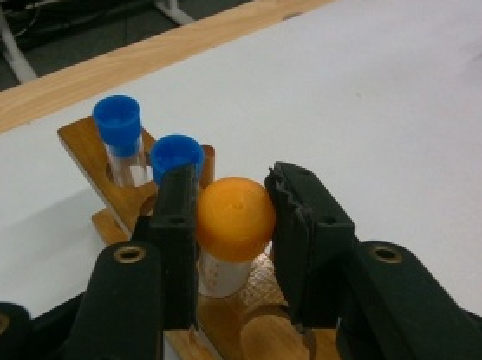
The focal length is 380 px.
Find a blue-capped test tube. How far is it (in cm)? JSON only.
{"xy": [117, 111], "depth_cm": 13.5}
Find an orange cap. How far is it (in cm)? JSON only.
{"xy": [236, 215], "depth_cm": 8.5}
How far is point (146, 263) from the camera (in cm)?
6.8
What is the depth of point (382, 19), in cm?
43.2
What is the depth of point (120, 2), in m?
1.927
